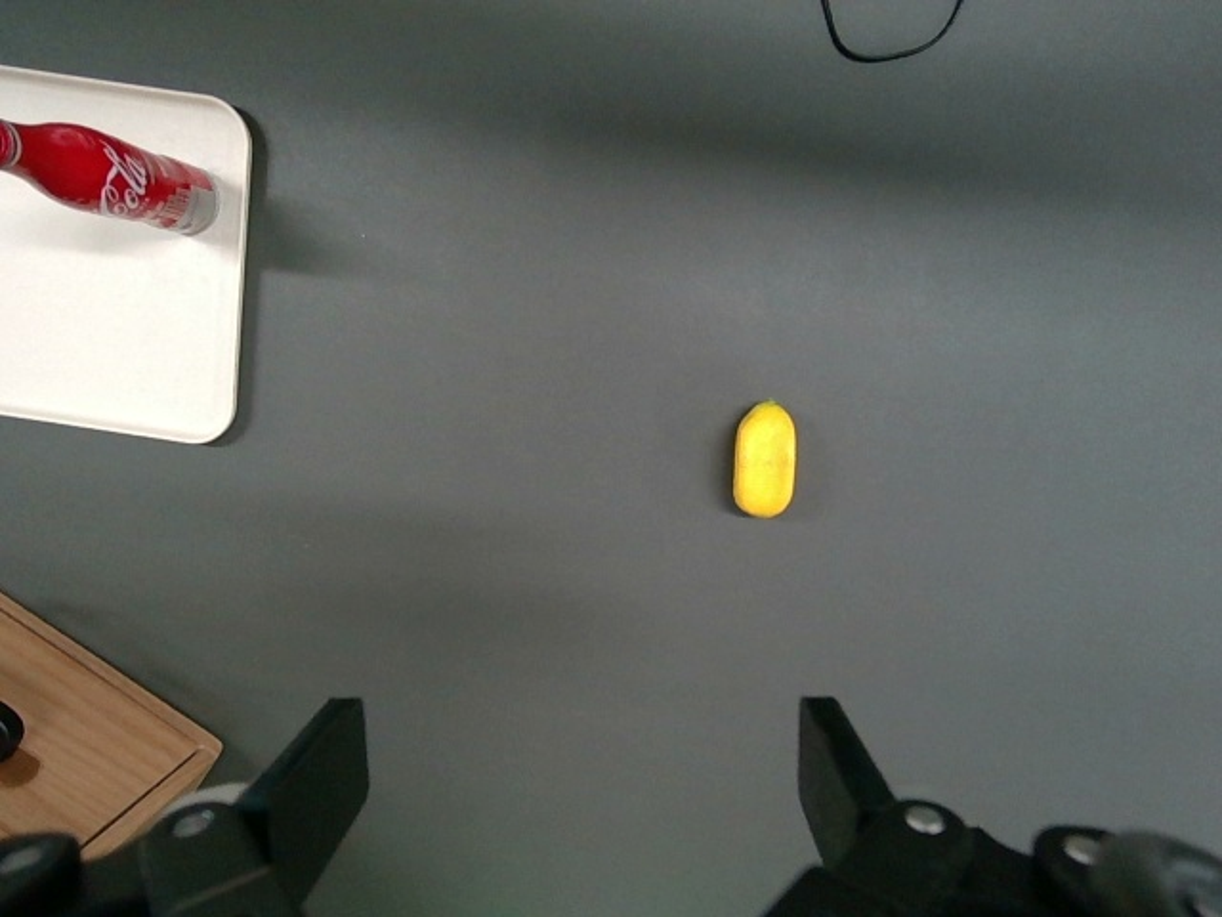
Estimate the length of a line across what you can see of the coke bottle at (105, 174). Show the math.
Real size: about 5.0 cm
Opposite edges: (93, 212), (117, 140)
Size in the image = sqrt((117 - 93)^2 + (212 - 140)^2) = 76 px
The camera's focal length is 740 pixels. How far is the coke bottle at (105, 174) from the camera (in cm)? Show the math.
Depth = focal length * real size / size in the image = 740 * 5.0 / 76 = 48.7 cm
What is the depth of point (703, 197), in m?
0.561
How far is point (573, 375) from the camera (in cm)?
58.4
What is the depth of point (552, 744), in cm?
63.2
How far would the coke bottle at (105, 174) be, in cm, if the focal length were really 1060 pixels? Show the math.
Depth = focal length * real size / size in the image = 1060 * 5.0 / 76 = 69.7 cm
